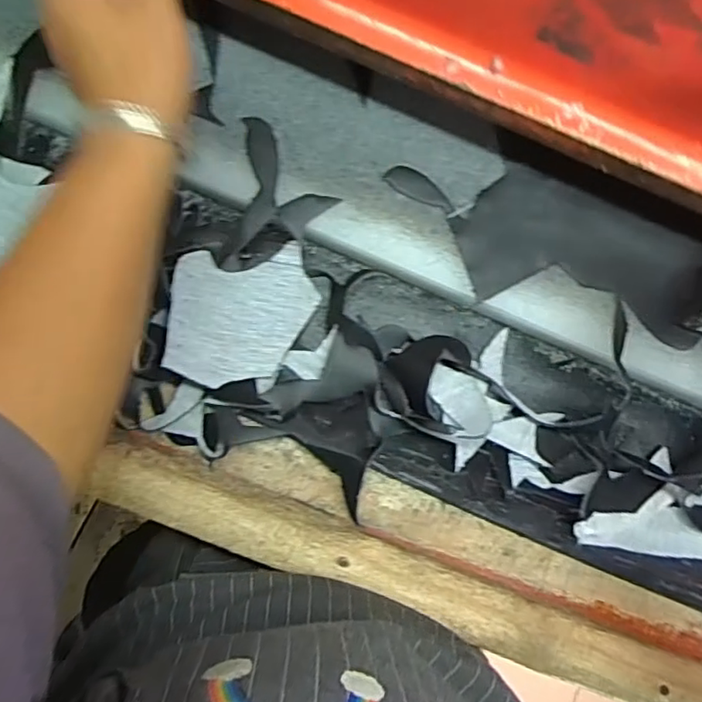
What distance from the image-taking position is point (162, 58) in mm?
304

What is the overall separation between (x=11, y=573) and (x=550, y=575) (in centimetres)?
35.7

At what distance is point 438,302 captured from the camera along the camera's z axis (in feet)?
1.592

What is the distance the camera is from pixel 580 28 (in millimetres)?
333

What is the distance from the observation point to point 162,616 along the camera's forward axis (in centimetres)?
35.6

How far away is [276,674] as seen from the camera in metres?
0.222

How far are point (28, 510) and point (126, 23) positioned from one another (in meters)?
0.224

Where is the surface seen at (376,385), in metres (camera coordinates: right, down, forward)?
(0.019, 0.025, 0.454)

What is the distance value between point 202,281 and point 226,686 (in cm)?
29.8

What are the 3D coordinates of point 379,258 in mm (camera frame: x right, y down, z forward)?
(21, -68, 453)

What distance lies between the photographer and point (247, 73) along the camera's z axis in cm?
45.9

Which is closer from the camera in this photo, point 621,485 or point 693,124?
point 693,124

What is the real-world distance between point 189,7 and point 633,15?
0.988ft

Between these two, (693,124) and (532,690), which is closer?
(693,124)

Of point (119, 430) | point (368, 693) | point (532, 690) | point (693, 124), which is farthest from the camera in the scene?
point (532, 690)

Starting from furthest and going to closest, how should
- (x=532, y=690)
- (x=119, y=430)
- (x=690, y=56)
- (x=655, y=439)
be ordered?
(x=532, y=690)
(x=655, y=439)
(x=119, y=430)
(x=690, y=56)

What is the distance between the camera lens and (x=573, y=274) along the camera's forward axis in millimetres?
460

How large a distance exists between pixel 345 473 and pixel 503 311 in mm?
166

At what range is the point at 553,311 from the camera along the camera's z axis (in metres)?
0.454

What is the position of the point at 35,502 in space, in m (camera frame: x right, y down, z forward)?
(-0.134, 0.064, 0.260)

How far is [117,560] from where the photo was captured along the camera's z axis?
0.492m

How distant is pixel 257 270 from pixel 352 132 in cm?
12.5

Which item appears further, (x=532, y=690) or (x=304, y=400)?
(x=532, y=690)
